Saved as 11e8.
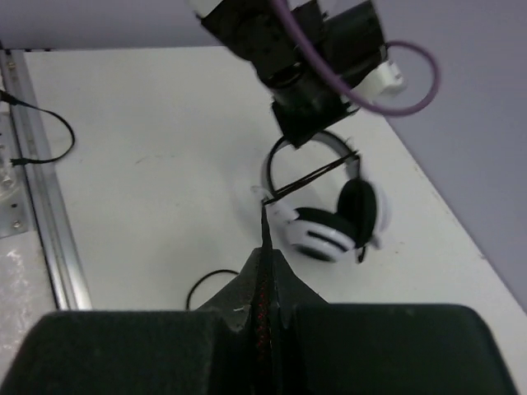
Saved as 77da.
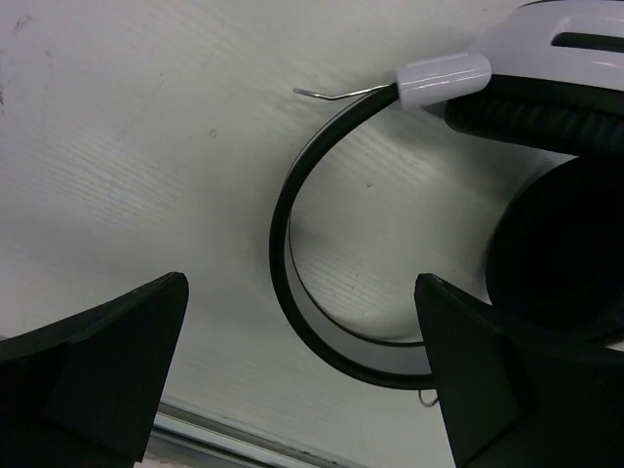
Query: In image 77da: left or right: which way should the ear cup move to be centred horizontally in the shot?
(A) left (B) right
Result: (A)
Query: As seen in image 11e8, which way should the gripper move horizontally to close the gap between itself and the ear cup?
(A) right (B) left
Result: (A)
